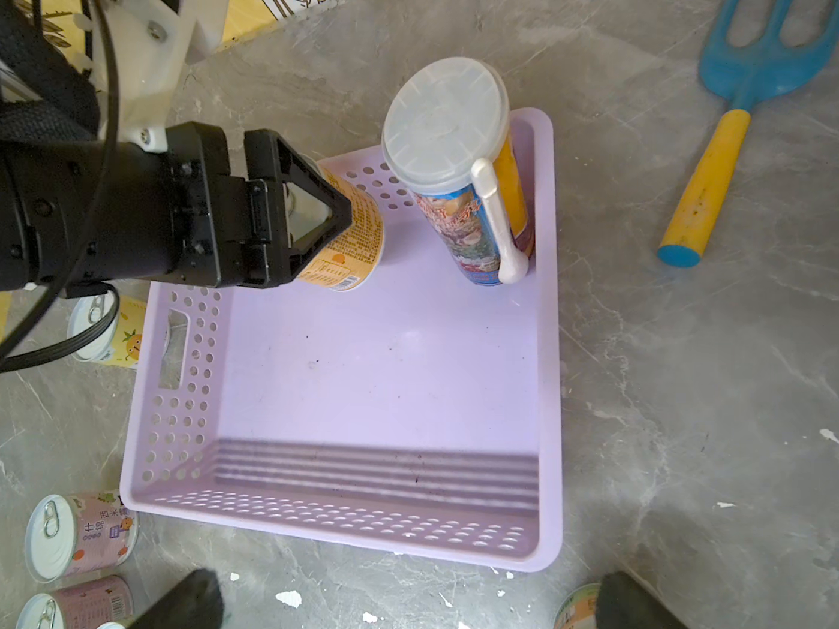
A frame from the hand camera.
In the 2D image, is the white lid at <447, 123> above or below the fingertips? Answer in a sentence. The white lid at <447, 123> appears above the fingertips in the 2D image.
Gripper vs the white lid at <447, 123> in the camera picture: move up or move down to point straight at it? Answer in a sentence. In image space, the end effector points at the white lid at <447, 123> after moving up.
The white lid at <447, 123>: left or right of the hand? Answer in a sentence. In the photo, the white lid at <447, 123> is found to the right of the gripper.
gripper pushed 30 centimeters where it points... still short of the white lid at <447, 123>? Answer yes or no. No
